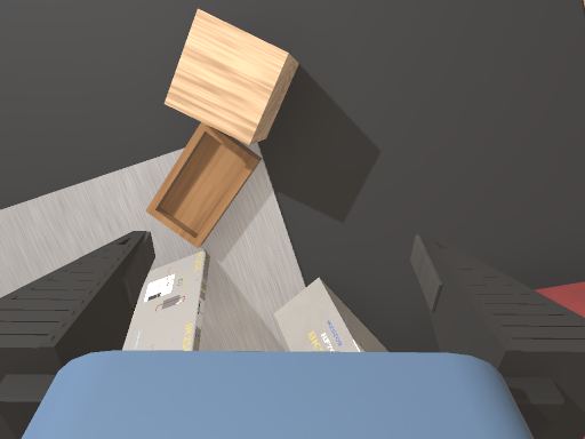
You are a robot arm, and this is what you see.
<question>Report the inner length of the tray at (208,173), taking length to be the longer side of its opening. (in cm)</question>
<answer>6.4 cm.</answer>
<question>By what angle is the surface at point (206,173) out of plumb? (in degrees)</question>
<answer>90 degrees.</answer>
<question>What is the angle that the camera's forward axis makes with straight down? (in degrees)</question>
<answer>16 degrees.</answer>
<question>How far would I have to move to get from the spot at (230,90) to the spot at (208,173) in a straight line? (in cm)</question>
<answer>7.3 cm.</answer>
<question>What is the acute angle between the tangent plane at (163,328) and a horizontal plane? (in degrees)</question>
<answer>63 degrees.</answer>
